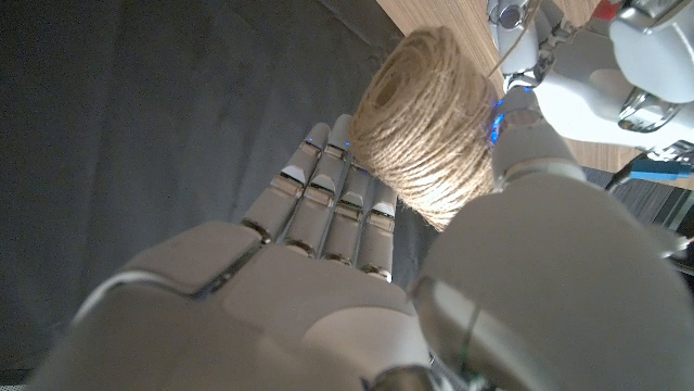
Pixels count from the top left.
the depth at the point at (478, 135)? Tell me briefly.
That's 9.9 cm.
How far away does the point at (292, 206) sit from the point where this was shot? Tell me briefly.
Approximately 10.2 cm.
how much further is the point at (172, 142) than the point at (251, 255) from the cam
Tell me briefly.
Roughly 33.6 cm.
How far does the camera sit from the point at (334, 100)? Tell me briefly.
Depth: 50.2 cm.
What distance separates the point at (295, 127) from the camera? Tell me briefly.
Roughly 48.5 cm.
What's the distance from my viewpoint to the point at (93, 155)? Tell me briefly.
Somewhere near 36.8 cm.
